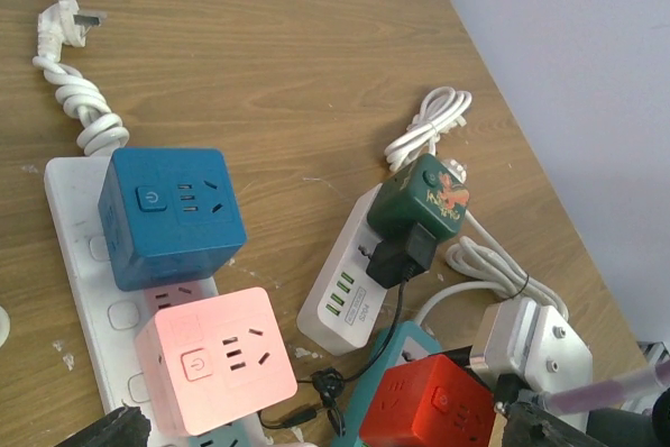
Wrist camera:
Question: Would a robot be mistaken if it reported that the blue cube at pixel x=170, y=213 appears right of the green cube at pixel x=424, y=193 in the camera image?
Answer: yes

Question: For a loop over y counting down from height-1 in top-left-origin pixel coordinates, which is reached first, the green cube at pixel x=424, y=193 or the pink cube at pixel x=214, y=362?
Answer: the pink cube

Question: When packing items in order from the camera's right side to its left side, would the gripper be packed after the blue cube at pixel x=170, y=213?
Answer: no

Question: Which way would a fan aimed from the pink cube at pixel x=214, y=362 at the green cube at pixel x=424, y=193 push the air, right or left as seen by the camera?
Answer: right

